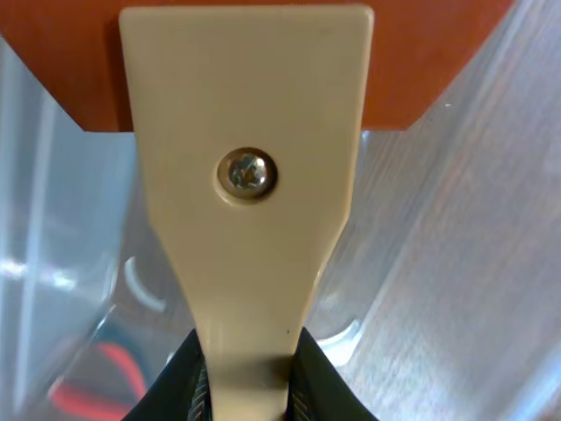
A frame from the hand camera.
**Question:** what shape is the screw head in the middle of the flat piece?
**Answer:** the screw head is round.

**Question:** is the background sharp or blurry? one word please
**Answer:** blurry

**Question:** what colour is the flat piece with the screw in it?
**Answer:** beige or tan

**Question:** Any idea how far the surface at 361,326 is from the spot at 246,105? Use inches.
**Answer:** 8.6 in

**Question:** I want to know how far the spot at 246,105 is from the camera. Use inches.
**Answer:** 2.1 in

